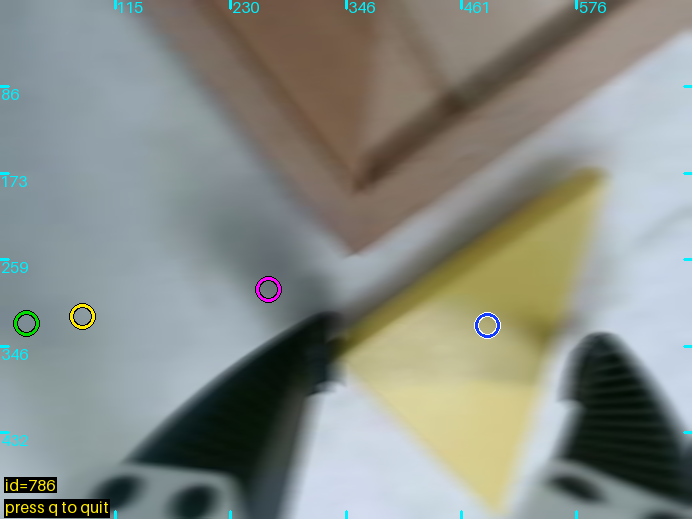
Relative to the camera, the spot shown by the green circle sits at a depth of 0.123 m.
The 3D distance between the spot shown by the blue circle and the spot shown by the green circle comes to 0.114 m.
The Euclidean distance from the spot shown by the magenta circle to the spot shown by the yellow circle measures 0.048 m.
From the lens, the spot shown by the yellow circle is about 0.121 m away.
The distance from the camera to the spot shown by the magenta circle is 0.116 m.
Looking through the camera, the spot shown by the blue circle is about 0.112 m away.
